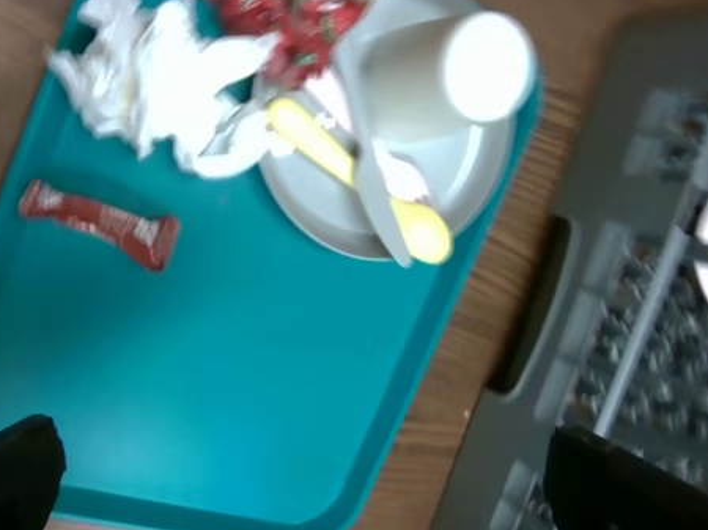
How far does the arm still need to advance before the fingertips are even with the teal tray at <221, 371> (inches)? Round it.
8 inches.
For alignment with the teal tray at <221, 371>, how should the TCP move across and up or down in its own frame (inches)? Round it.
Left 2 inches, down 6 inches.
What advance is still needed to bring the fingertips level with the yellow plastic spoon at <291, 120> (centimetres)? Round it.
25 centimetres.
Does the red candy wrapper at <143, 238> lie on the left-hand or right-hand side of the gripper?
Left.
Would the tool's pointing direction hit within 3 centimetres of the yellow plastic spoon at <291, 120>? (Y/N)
Y.
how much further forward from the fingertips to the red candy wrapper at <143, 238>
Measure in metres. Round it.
0.20 metres.
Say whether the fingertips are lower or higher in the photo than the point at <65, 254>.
Lower.
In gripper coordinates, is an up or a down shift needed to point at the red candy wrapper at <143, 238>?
Down.
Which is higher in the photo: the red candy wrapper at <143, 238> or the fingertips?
The red candy wrapper at <143, 238>.
